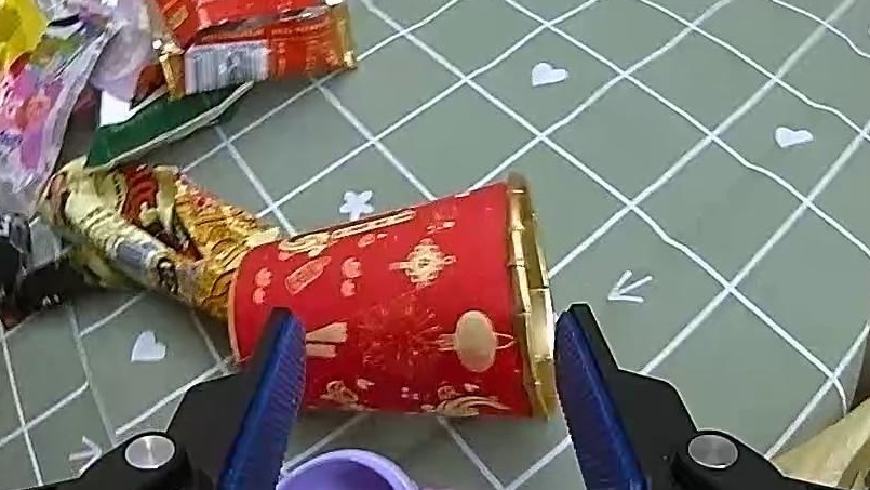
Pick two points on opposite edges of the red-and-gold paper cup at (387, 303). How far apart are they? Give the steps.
Physical size ≈ 5.3 cm
Endpoints: (374, 216), (404, 411)
Apparent size = √((404 - 374)² + (411 - 216)²) = 197 px
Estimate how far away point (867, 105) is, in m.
0.247
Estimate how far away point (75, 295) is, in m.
0.250
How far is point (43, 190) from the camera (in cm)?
26.4
